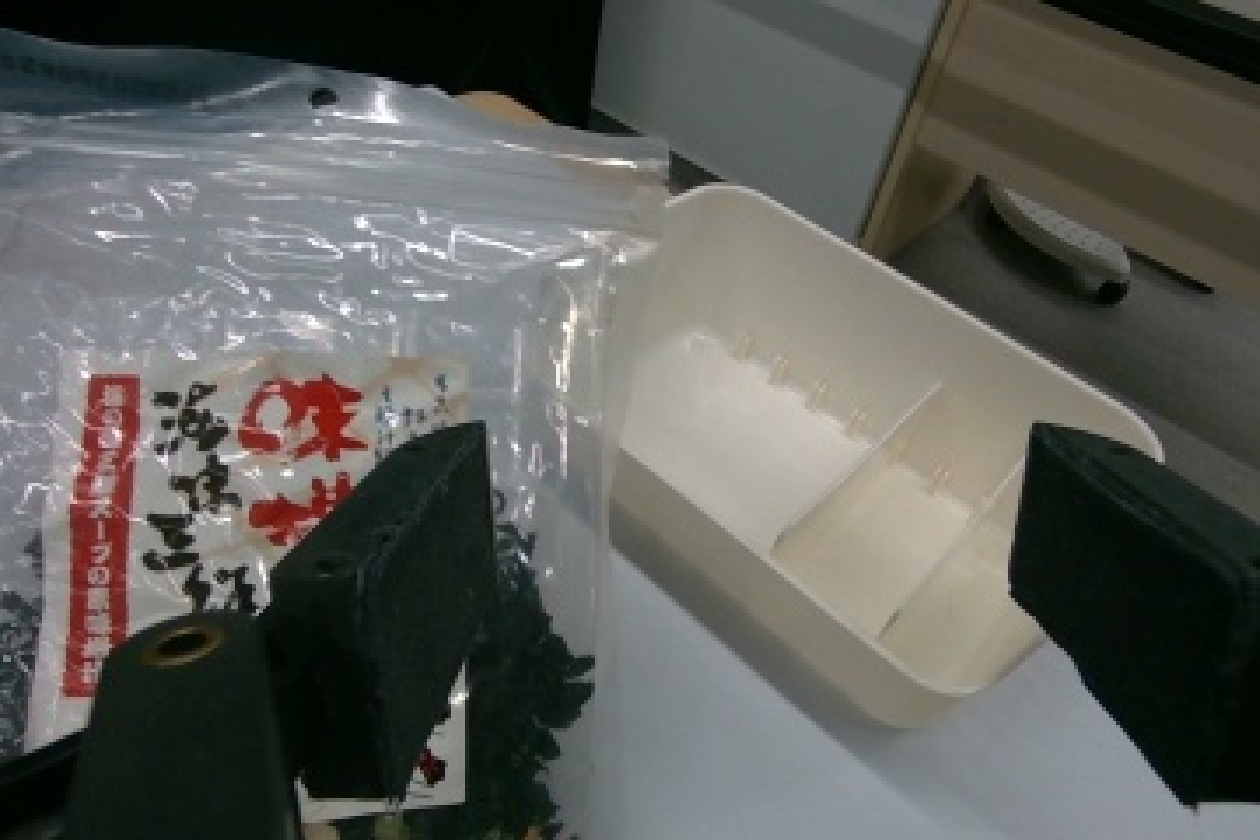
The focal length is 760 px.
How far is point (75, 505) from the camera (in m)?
0.183
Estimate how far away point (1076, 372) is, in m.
1.499
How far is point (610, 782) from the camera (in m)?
0.258
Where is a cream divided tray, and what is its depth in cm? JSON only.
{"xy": [838, 407], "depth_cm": 39.2}
